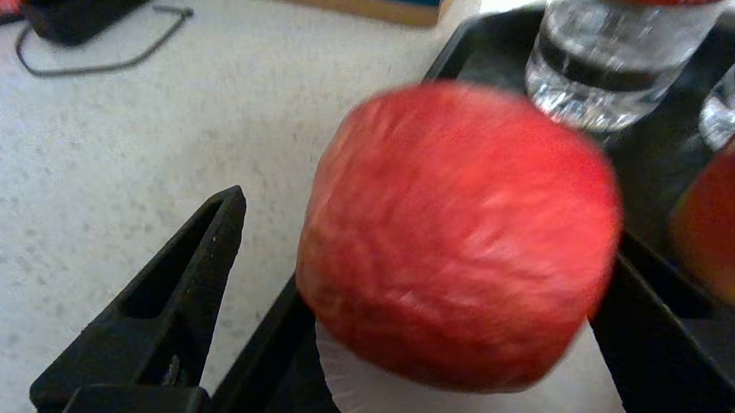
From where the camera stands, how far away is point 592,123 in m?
0.204

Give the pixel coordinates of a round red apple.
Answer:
(458,233)

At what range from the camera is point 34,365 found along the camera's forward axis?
15.0 cm

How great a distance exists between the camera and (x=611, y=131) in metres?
0.207

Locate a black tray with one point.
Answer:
(670, 334)

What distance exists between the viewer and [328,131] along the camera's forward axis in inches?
9.28

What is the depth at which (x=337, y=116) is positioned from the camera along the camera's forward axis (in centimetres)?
24.3

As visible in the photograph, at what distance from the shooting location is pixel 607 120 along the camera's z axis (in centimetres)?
20.2
